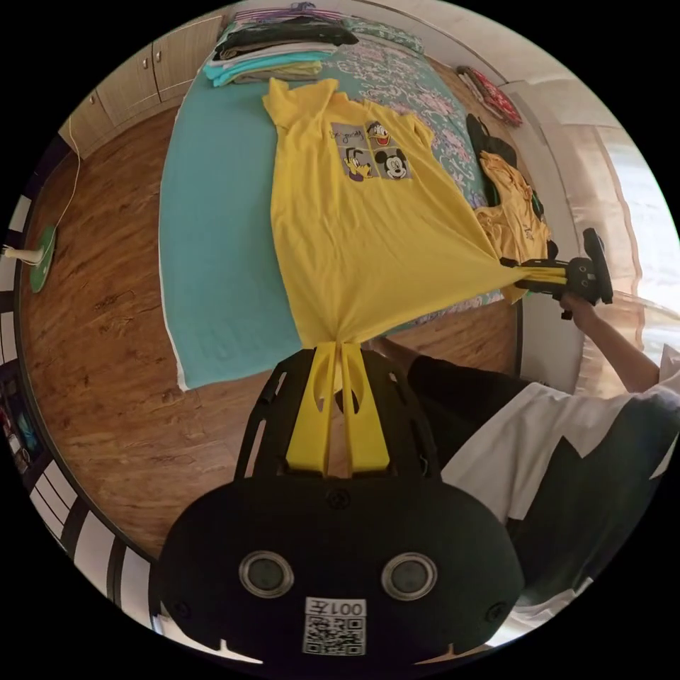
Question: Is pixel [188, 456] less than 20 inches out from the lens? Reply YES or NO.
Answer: NO

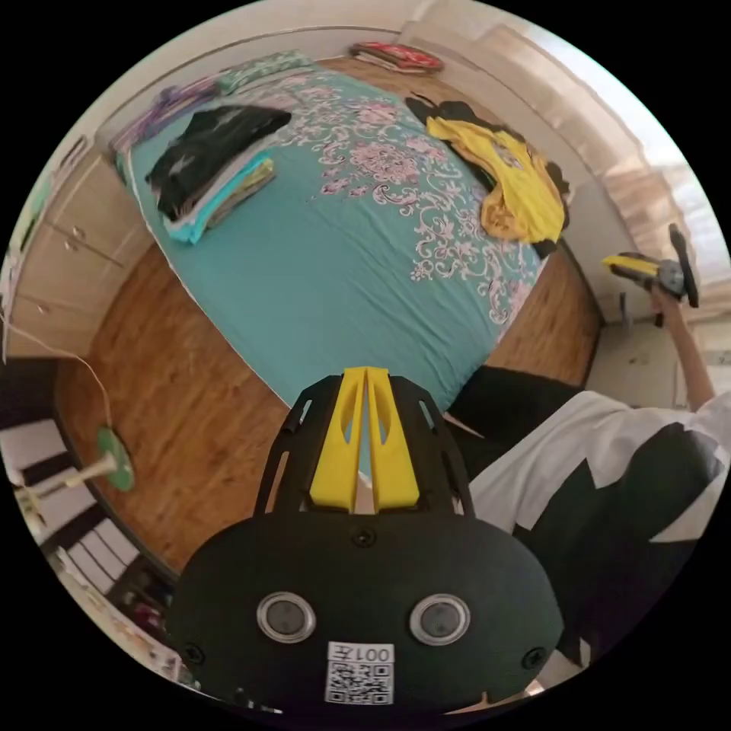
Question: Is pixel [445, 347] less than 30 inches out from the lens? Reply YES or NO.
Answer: YES

